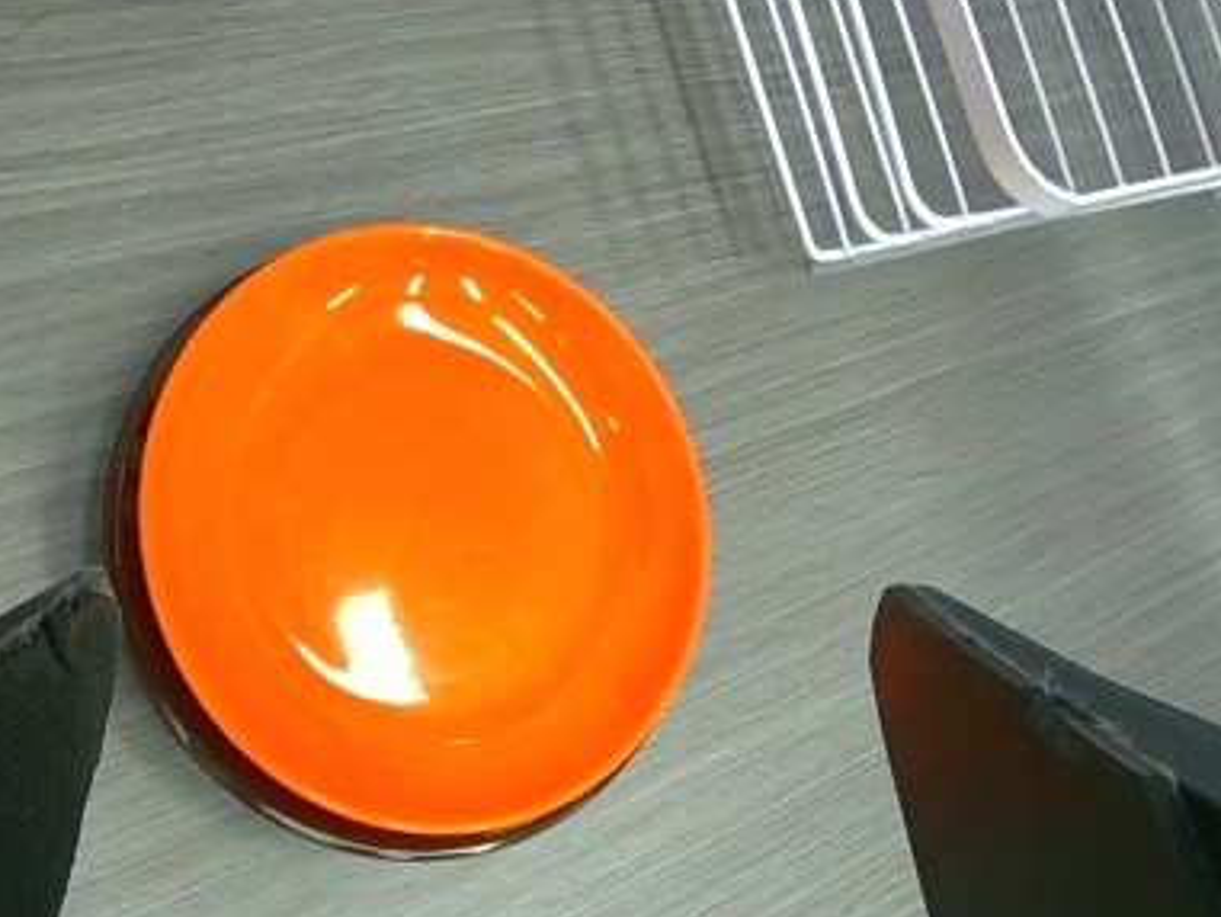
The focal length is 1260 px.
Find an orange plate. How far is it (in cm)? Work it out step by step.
Location: (421, 521)
Endpoints: (235, 280), (582, 800)
Size in the image = √((582 − 235)² + (800 − 280)²) = 625 px
Real size ≈ 15.0 cm
Depth = focal length × real size ÷ size in the image = 1260 × 15.0 ÷ 625 = 30.2 cm
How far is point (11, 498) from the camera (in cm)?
29.5
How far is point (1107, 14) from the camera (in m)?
0.528
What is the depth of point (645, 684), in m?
0.326
